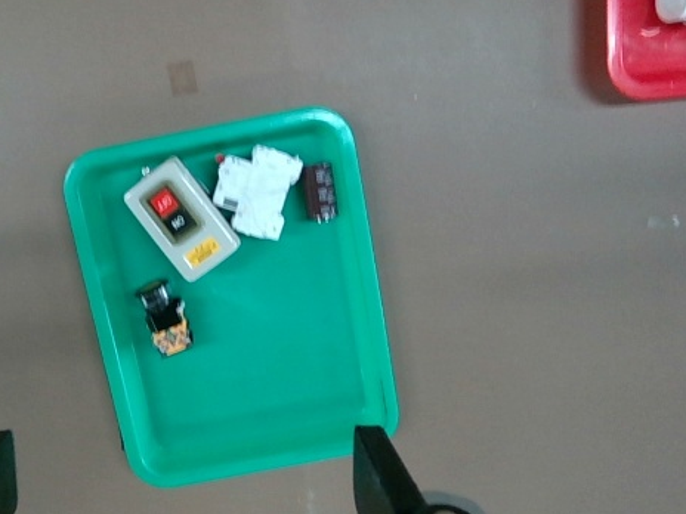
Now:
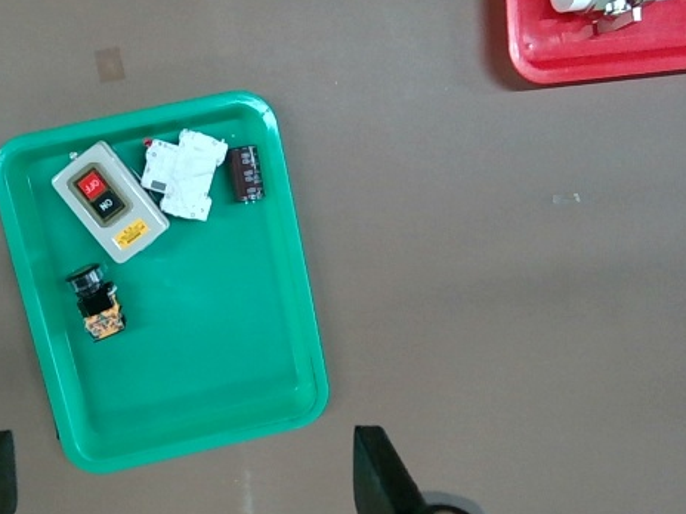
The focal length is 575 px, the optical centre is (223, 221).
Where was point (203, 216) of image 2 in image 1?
[275, 235]
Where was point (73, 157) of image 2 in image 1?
[145, 173]
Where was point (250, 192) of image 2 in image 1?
[324, 211]
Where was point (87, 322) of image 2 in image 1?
[156, 338]
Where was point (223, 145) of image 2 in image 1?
[298, 163]
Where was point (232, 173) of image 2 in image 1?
[306, 191]
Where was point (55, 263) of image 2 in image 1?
[124, 277]
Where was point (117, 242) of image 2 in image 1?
[188, 261]
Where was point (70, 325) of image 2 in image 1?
[137, 338]
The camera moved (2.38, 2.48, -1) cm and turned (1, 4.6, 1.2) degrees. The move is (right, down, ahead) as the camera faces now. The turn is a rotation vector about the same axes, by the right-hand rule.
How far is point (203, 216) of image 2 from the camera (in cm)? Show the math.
Same point in image 1: (275, 235)
Lens distortion: small
Without the rotation = (275, 235) rotated by (-1, -4.6, -1.2) degrees = (229, 244)
Parallax in y = 244 − 216 = 28 px
Pixels from centre = 244 − 221 = 23 px
Depth = (focal length × move down − pixels from centre × move ahead) ÷ parallax = (575 × 2.48 − 23 × (-1)) ÷ 28 = (1426 − (-23)) ÷ 28 = 1449 ÷ 28 = 51.8 cm
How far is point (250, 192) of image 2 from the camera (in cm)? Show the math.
Same point in image 1: (324, 211)
Lens distortion: small
Without the rotation = (324, 211) rotated by (-1, -4.6, -1.2) degrees = (277, 219)
Parallax in x = 277 − 250 = 27 px
Pixels from centre = 277 − 223 = 54 px
Depth = (focal length × move right − pixels from centre × move ahead) ÷ parallax = (575 × 2.38 − 54 × (-1)) ÷ 27 = (1368.5 − (-54)) ÷ 27 = 1422.5 ÷ 27 = 52.7 cm
